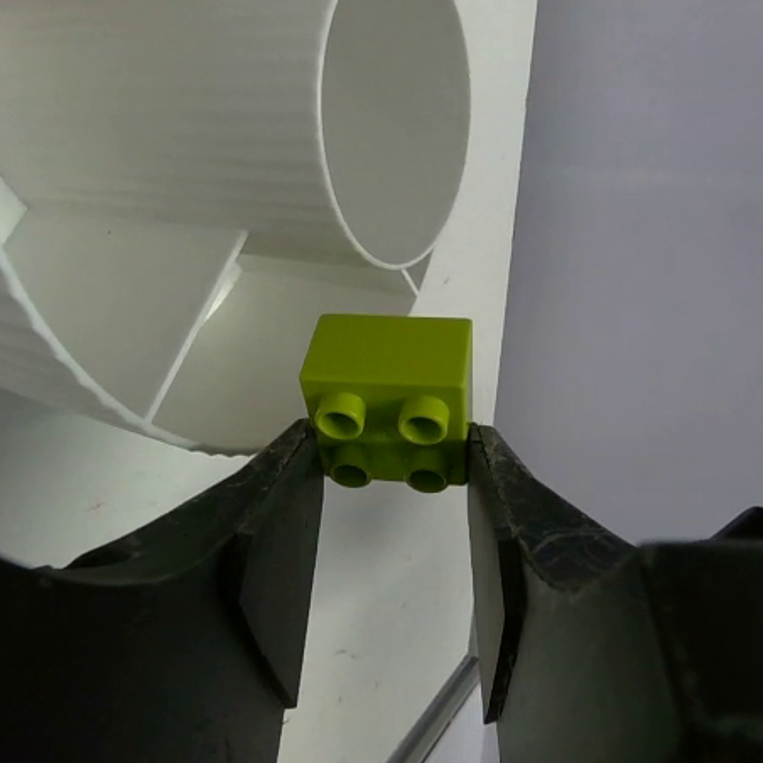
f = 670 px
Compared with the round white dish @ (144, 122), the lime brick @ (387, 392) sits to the right in the photo.
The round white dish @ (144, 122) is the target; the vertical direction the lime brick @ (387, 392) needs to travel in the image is up.
